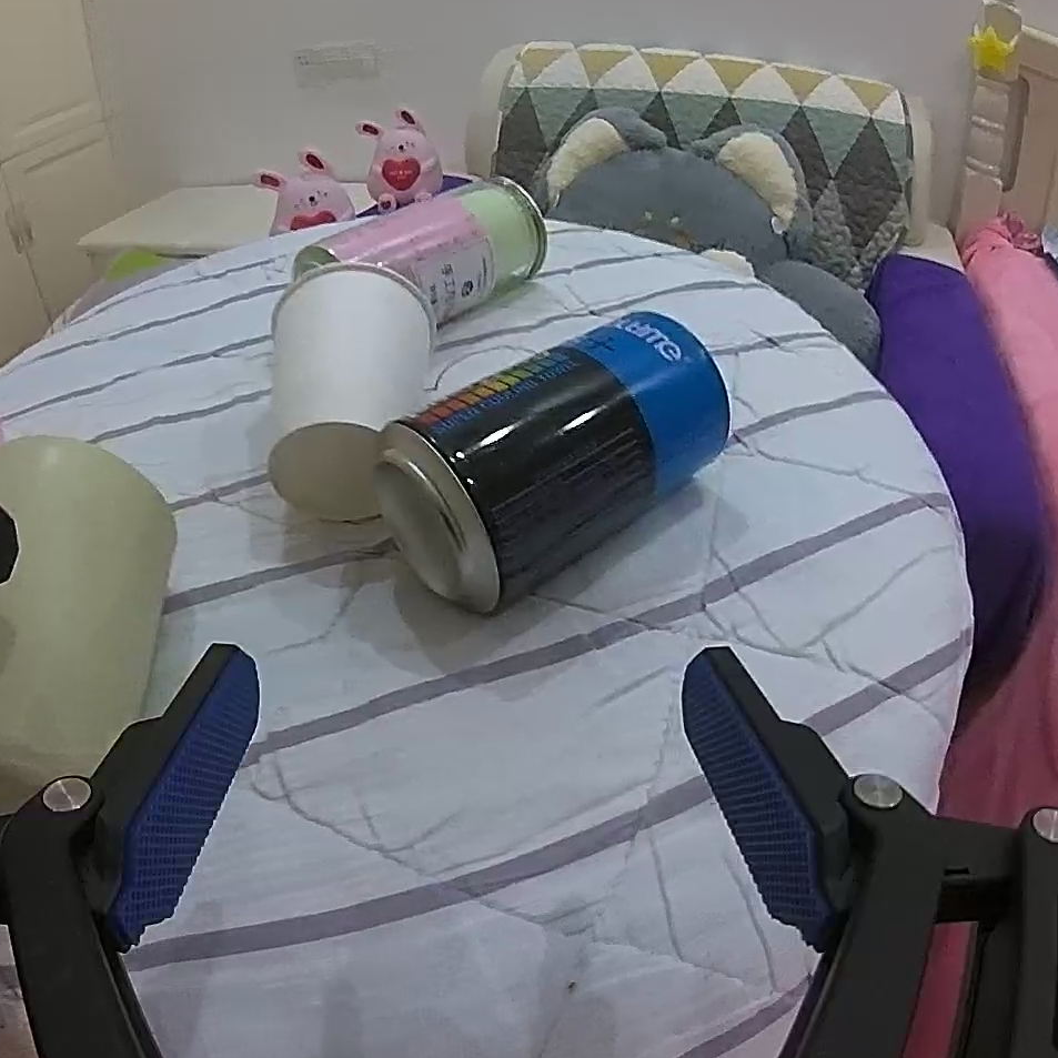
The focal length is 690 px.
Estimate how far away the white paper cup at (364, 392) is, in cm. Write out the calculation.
True size ≈ 5.5 cm
Edge pixels: (273, 389), (423, 394)
Apparent size = √((423 - 273)² + (394 - 389)²) = 150 px
Depth = focal length · true size / apparent size = 690 · 5.5 / 150 = 25.3 cm
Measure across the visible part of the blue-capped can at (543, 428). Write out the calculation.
True size ≈ 6.0 cm
Edge pixels: (512, 366), (600, 541)
Apparent size = √((600 - 512)² + (541 - 366)²) = 196 px
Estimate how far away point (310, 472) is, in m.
0.233
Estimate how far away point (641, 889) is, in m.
0.137
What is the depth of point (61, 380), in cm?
35.9
